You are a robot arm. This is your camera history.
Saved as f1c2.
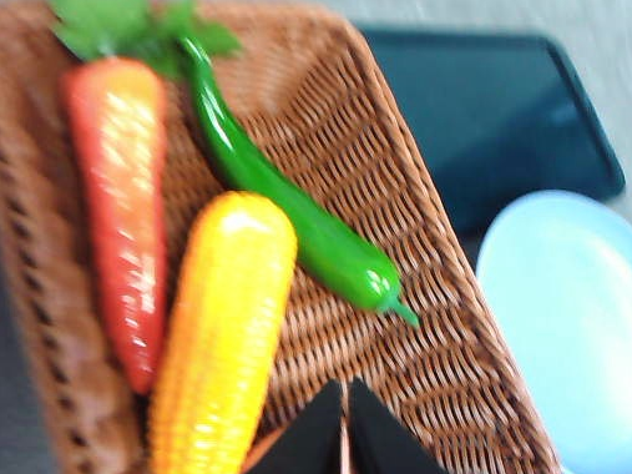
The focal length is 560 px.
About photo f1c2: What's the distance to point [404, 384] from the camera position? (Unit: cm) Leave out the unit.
30.6
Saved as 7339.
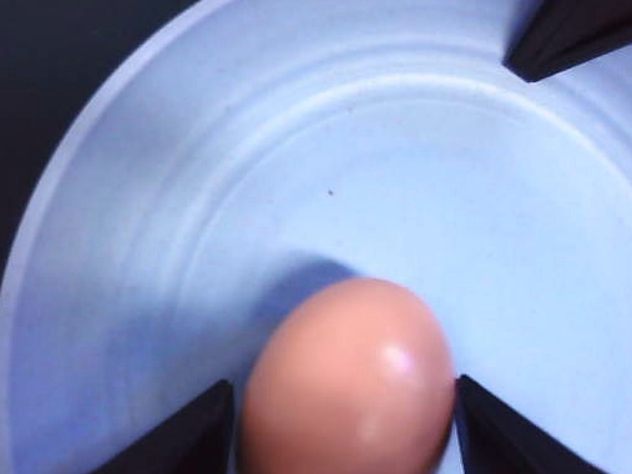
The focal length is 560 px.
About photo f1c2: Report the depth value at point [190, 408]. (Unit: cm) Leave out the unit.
21.7
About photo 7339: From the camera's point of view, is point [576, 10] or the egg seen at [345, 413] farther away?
point [576, 10]
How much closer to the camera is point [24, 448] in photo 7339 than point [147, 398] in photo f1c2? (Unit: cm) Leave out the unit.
13.6
